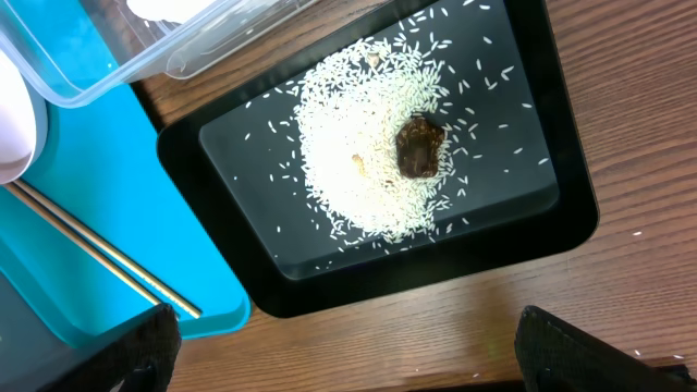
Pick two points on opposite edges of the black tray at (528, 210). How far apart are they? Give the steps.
Real size ≈ 19.9 cm
Opposite edges: (340, 30), (404, 289)
Size in pixels = √((404 − 340)² + (289 − 30)²) = 267 px
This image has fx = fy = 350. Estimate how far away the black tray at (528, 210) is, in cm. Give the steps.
Distance = focal length × real size ÷ size in pixels = 350 × 19.9 ÷ 267 = 26.1 cm
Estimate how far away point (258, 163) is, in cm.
29.6
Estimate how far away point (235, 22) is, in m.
0.241
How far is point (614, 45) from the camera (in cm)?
21.3
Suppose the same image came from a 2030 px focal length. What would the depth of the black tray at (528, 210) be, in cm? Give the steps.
Distance = focal length × real size ÷ size in pixels = 2030 × 19.9 ÷ 267 = 151.3 cm
